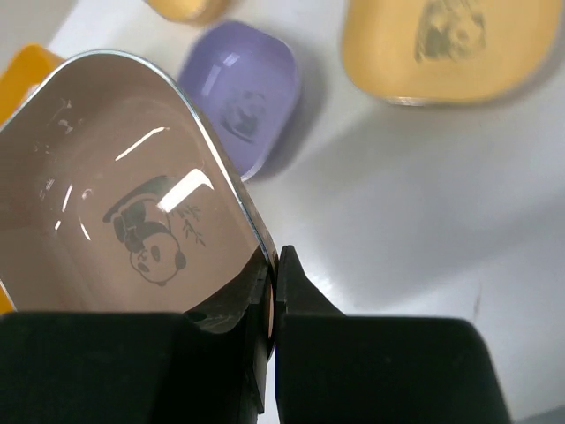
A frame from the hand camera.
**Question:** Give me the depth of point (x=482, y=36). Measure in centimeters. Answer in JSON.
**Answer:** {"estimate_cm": 25.8}

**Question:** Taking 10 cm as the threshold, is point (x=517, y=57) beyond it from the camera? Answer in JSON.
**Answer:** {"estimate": true}

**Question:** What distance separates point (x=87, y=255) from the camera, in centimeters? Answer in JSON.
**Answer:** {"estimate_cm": 20.3}

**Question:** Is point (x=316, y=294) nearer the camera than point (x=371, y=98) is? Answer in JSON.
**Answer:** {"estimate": true}

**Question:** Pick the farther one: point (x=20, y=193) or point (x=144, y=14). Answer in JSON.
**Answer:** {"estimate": "point (x=144, y=14)"}

